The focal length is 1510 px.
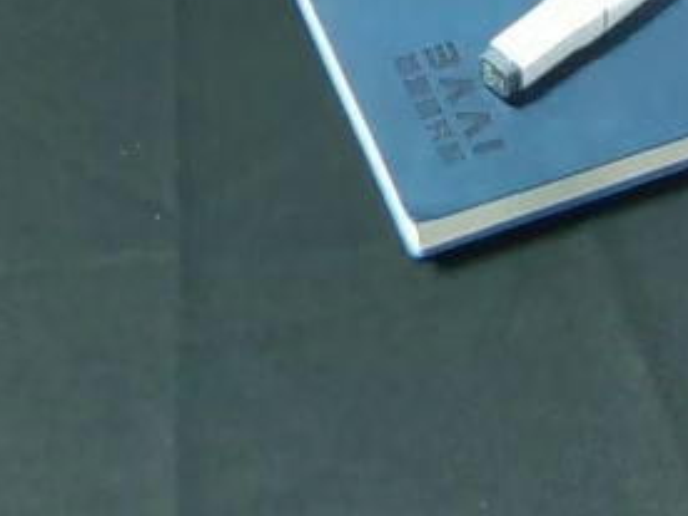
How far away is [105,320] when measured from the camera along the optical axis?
39.6 centimetres

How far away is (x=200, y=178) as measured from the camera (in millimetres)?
420

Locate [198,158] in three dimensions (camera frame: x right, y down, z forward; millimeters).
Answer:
(-40, -28, 424)

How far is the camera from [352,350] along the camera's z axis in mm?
386

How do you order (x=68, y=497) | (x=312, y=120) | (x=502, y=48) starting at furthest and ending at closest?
(x=312, y=120) → (x=502, y=48) → (x=68, y=497)

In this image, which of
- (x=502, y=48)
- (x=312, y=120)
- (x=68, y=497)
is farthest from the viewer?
(x=312, y=120)

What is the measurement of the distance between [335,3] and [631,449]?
0.152 metres

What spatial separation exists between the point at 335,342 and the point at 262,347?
18 mm

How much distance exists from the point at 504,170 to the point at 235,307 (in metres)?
0.079

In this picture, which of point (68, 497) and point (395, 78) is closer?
point (68, 497)

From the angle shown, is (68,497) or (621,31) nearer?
(68,497)

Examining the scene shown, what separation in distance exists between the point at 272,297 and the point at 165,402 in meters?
0.039

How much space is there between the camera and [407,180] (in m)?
0.392

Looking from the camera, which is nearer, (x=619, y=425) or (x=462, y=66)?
(x=619, y=425)

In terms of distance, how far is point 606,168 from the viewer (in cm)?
39.4

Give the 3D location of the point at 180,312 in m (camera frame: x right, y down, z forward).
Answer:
(-0.042, 0.014, 0.396)

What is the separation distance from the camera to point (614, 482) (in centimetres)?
36.1

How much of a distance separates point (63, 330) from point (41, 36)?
0.338 ft

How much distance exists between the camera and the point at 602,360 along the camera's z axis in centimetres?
38.0

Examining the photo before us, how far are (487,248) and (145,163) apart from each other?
0.099 m

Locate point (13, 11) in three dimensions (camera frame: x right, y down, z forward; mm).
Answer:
(-98, -73, 459)

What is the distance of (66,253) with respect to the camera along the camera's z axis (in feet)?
1.340

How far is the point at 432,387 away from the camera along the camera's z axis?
1.242ft
